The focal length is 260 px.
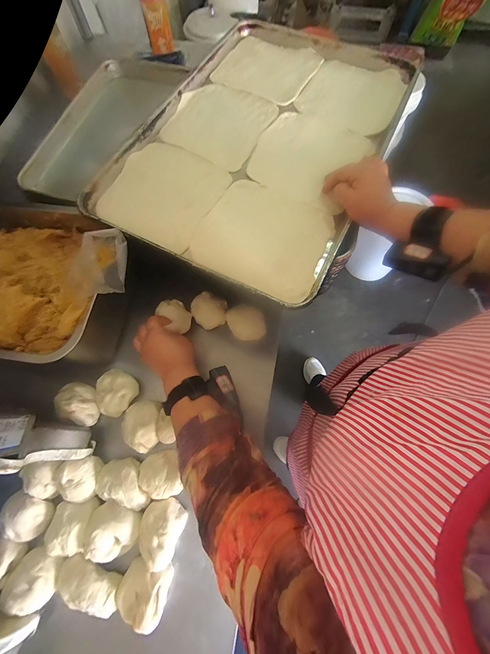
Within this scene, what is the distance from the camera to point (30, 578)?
14.39 inches

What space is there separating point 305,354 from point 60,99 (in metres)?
1.285

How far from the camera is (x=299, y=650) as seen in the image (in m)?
0.151

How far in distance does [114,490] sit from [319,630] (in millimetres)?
349

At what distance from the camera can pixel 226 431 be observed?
308 millimetres

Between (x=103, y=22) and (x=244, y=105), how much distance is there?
97.8 cm

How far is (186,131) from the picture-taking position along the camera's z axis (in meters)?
0.486

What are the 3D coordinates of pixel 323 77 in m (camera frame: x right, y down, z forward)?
(0.159, -0.505, 0.530)

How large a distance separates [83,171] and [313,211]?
529 mm

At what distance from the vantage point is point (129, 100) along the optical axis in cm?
61.2

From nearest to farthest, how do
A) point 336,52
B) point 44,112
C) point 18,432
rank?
1. point 18,432
2. point 336,52
3. point 44,112

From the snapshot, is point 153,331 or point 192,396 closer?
point 192,396

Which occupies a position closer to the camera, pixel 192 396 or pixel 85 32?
pixel 192 396

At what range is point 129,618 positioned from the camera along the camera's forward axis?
1.168 feet

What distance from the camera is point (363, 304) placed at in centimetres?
136.7

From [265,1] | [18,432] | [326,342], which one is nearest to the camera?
[18,432]

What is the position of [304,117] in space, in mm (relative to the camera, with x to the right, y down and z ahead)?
(111, -392, 491)

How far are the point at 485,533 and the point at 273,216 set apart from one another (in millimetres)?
419

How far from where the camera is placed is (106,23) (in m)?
0.973

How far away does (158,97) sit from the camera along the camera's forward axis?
2.012ft

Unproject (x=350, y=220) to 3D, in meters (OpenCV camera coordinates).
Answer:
(0.159, -0.160, 0.395)

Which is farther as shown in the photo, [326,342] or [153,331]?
[326,342]

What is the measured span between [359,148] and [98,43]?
3.434 feet
